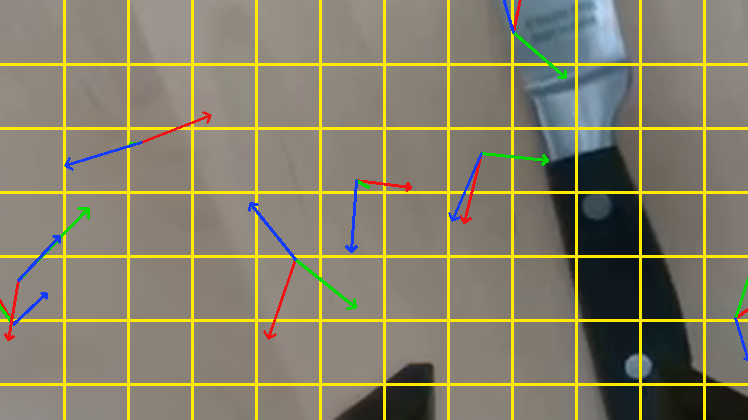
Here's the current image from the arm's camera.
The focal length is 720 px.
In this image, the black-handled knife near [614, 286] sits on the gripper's right.
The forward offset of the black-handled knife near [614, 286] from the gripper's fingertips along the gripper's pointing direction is 4.8 cm.
